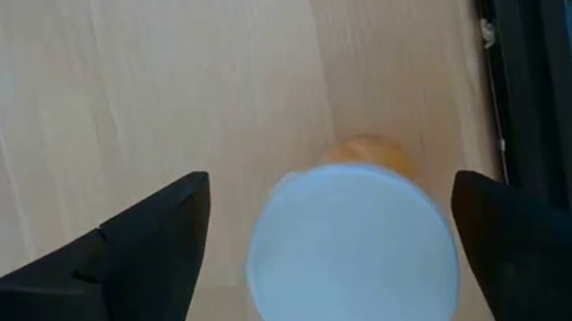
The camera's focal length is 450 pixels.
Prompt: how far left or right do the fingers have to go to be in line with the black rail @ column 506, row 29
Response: Right 2.4 in

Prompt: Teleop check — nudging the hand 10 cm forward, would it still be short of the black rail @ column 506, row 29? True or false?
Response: False

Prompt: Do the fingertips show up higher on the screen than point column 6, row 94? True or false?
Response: False

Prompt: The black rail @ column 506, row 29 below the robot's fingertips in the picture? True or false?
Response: False

